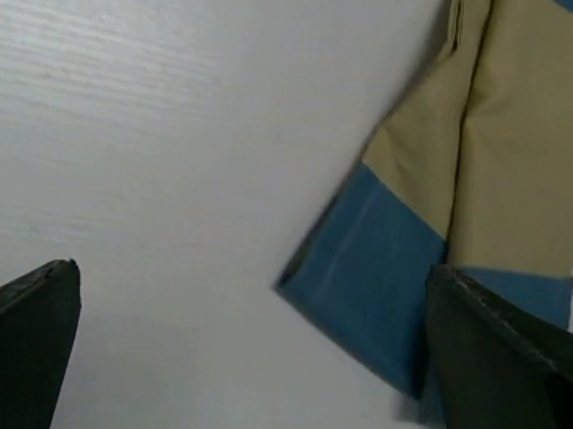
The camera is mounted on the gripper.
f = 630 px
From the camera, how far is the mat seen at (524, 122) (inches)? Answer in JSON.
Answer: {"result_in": 17.9}
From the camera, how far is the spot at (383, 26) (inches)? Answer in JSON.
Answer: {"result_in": 15.4}
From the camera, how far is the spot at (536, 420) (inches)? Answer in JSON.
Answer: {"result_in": 3.4}
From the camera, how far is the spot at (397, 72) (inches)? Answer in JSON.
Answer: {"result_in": 15.8}
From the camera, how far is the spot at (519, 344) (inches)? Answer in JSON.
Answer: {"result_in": 3.7}
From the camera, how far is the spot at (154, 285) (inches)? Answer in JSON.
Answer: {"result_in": 13.3}
